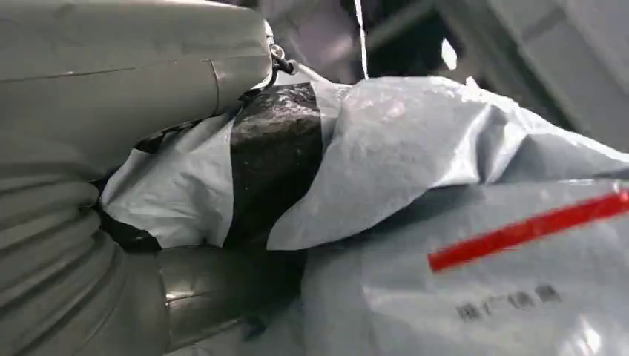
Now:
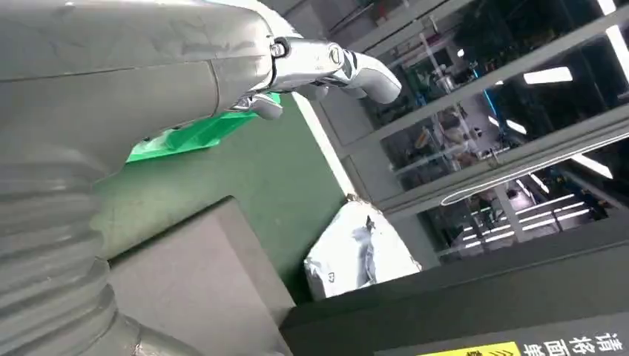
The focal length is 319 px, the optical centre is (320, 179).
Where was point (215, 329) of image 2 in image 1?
out of view
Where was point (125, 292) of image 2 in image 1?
out of view
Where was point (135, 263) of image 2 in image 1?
out of view
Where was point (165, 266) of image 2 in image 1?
out of view
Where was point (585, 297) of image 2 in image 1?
out of view
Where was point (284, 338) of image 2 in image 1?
out of view
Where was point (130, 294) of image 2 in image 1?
out of view
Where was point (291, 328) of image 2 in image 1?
out of view
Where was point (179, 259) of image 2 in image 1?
out of view
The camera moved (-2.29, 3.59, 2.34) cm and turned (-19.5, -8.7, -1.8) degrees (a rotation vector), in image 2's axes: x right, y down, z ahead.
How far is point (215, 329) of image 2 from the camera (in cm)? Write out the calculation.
In image 1: out of view, so can't triangulate
Depth: about 23.6 cm
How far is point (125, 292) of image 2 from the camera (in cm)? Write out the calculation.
In image 1: out of view, so can't triangulate
Depth: about 19.2 cm
